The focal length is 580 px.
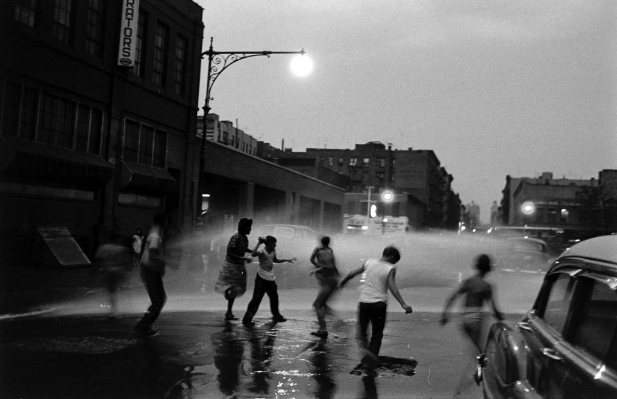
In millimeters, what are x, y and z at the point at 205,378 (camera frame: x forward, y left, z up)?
(6164, 1106, -1916)

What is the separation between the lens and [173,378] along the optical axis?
611 centimetres

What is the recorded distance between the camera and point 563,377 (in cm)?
290

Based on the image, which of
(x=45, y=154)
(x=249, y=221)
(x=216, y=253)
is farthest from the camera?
(x=216, y=253)

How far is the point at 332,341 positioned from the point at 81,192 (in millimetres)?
15430

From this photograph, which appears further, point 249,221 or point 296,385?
point 249,221

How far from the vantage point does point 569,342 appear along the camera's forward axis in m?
3.14

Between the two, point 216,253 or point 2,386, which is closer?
point 2,386

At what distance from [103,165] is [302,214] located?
101ft

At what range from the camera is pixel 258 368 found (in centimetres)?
671

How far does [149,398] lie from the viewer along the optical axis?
17.9ft

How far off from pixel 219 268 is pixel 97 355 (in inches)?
572

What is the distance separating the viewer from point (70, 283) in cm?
1492

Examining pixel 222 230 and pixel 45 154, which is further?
pixel 222 230

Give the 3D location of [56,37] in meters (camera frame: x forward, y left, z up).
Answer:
(19.52, 8.53, 5.51)

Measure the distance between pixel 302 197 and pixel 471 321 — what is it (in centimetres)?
4321

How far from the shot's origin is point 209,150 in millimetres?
31062

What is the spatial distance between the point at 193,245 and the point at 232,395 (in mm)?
18970

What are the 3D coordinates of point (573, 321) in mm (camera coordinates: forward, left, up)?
(3229, -1485, -682)

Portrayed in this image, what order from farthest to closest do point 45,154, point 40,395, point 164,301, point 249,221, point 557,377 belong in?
point 45,154, point 249,221, point 164,301, point 40,395, point 557,377

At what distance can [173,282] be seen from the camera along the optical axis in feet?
54.3

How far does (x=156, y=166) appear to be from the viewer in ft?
86.0

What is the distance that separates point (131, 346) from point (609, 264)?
615cm
